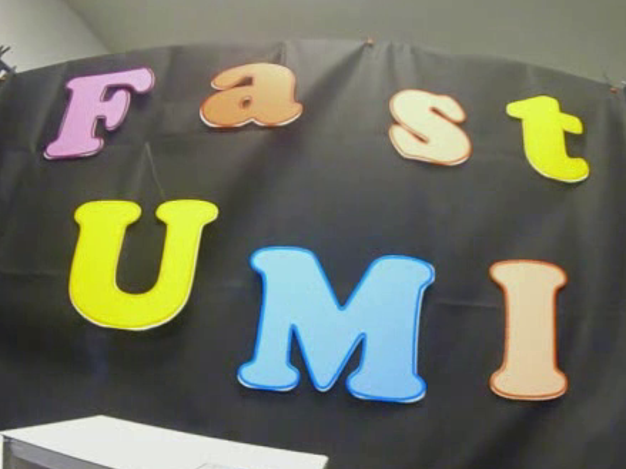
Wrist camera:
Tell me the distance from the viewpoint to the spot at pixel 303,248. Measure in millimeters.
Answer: Estimated at 883 mm.
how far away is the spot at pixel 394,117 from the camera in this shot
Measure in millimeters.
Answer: Depth: 995 mm.
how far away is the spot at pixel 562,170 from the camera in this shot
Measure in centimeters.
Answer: Roughly 88.5 cm.
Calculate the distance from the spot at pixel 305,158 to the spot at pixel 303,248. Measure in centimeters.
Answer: My estimate is 23.4 cm.
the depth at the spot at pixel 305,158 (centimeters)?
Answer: It's 97.4 cm away.
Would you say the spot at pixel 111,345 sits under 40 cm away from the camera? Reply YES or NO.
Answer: NO
